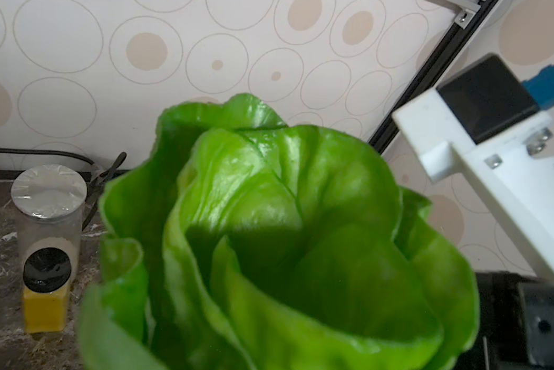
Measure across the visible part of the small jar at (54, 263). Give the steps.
True size ≈ 18.3 cm
Endpoints: (46, 165), (60, 331)
Apparent size = √((60 - 46)² + (331 - 165)²) = 167 px
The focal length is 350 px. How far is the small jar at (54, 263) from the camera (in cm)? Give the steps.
Distance from the camera = focal length × true size / apparent size = 350 × 18.3 / 167 = 38.4 cm
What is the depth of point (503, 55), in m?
0.620
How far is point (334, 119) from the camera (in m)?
0.757
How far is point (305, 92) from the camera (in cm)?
68.0
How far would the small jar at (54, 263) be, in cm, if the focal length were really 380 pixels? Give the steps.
Distance from the camera = focal length × true size / apparent size = 380 × 18.3 / 167 = 41.6 cm
